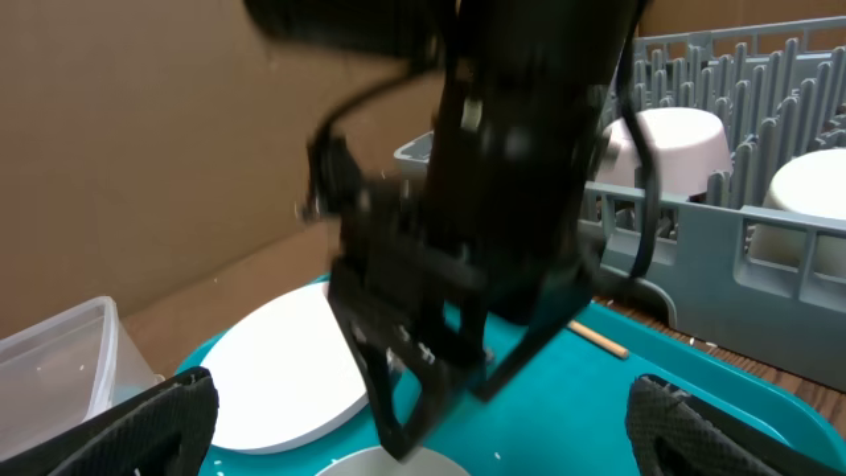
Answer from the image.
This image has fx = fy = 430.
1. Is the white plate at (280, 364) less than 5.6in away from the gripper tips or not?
no
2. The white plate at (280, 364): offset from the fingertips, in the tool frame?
4.9in left, then 7.4in down, then 8.4in forward
